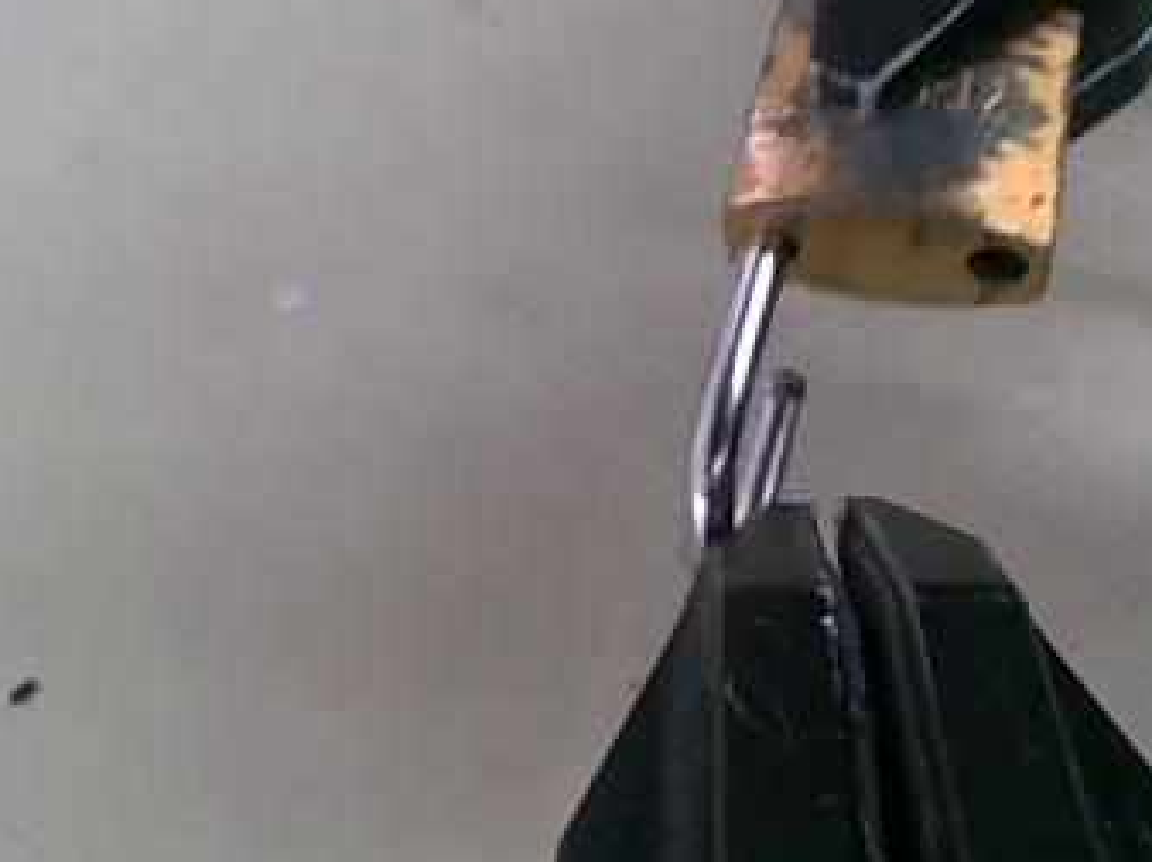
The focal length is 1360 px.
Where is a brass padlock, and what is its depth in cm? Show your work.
Pixel: (924, 196)
Edge pixels: (748, 131), (1061, 166)
Apparent size = sqrt((1061 - 748)^2 + (166 - 131)^2) = 315 px
Real size ≈ 2.4 cm
Depth = focal length * real size / apparent size = 1360 * 2.4 / 315 = 10.4 cm
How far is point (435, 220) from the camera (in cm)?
20.7
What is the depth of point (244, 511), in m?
0.169
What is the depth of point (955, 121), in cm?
9.9
